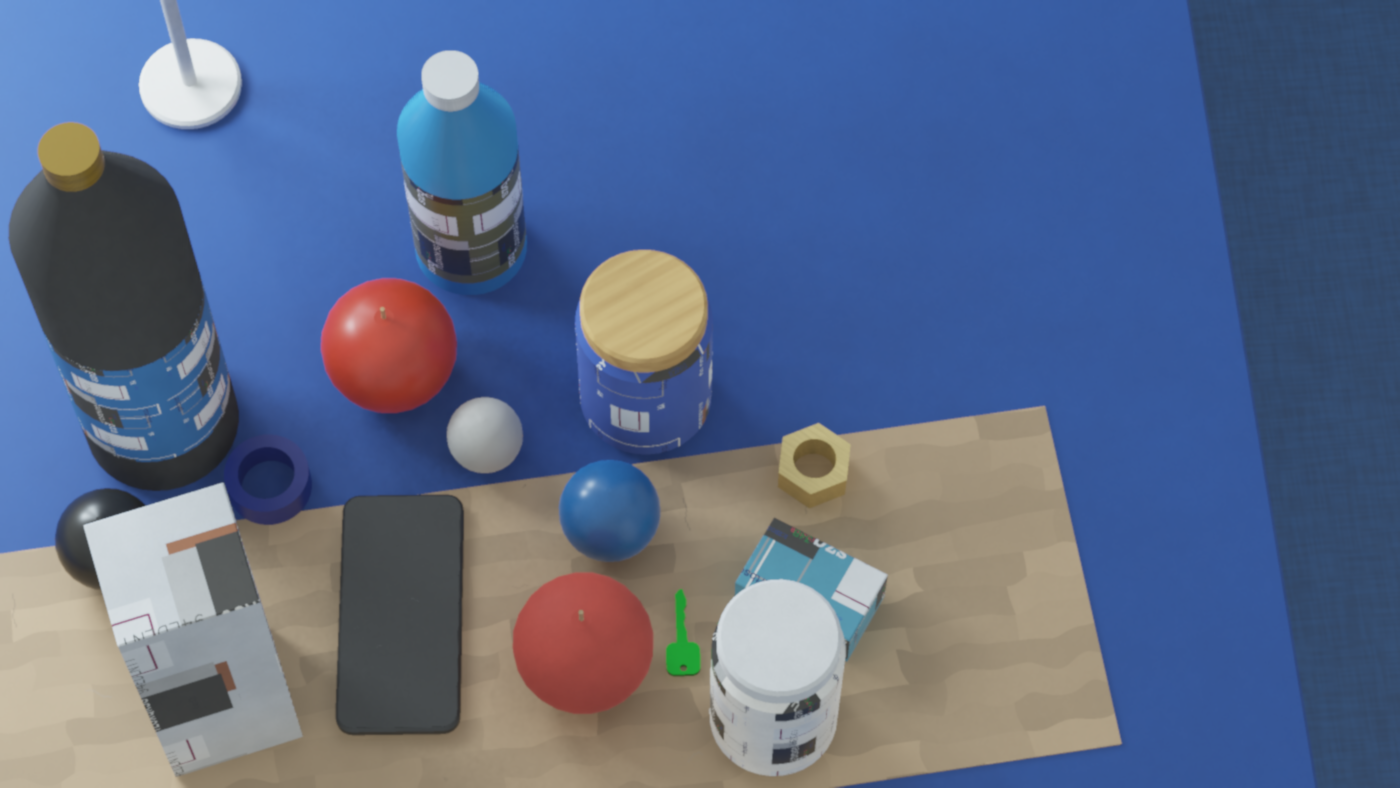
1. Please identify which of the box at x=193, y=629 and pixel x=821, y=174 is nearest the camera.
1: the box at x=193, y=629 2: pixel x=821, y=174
1
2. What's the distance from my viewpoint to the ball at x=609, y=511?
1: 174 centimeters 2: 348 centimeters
1
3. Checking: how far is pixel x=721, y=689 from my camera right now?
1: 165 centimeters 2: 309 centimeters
1
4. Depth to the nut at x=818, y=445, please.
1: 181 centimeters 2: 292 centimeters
1
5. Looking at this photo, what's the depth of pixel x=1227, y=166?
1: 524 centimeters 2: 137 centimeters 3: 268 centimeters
3
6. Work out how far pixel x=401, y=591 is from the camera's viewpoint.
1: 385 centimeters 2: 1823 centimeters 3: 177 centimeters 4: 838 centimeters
3
